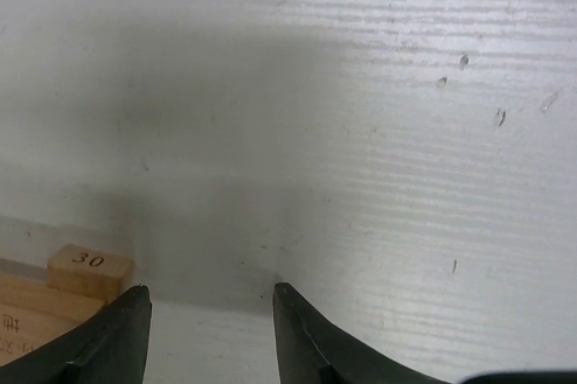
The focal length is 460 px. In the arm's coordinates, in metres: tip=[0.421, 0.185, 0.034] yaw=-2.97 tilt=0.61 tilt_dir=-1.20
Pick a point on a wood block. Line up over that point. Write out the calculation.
Wood block: at (89, 272)
Where the gripper would land: (214, 287)
Gap right in the image ≈ -0.037 m
Gap up in the image ≈ 0.009 m
Image right, in the arm's axes = (cos(yaw), sin(yaw)) = (cos(-2.97), sin(-2.97)) = (-0.985, -0.171)
Image up, in the arm's axes = (-sin(yaw), cos(yaw)) = (0.171, -0.985)
Move = gap right × image right + gap up × image up = -0.037 × (-0.985, -0.171) + 0.009 × (0.171, -0.985) = (0.038, -0.003) m
Goal = tip + move = (0.421, 0.185) + (0.038, -0.003) = (0.459, 0.182) m
Length of the move = √(0.038² + (-0.003)²) = 0.038 m
Lined up before the move (within 0.02 m)? 0.038 ≥ 0.02, so no
